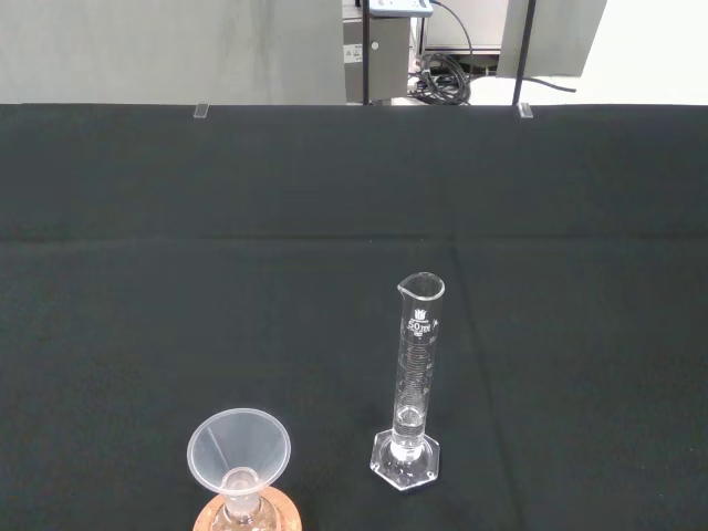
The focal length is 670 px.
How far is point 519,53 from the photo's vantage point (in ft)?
7.113

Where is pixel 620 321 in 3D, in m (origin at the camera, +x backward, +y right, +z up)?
(-0.699, 0.270, -0.056)

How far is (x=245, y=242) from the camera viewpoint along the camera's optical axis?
786 millimetres

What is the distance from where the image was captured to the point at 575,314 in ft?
2.313

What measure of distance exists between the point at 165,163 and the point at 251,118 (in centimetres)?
16.4

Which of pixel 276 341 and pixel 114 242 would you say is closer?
pixel 276 341

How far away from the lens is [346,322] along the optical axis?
69.0 centimetres

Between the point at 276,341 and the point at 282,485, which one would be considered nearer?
the point at 282,485

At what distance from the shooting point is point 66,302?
70.5 centimetres

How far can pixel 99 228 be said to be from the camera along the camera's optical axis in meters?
0.802

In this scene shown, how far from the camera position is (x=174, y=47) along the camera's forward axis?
5.947 feet

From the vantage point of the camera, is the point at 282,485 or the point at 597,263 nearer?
the point at 282,485

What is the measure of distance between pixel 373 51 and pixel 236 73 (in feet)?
1.589

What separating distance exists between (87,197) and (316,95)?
132.2 cm

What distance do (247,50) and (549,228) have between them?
1.332 metres

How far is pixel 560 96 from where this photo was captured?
2262 millimetres

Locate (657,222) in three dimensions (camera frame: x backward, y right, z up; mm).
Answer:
(-831, 367, 53)

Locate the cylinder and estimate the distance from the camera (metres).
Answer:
(415, 382), 0.489 metres

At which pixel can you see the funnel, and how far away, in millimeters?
(238, 454), 448 millimeters
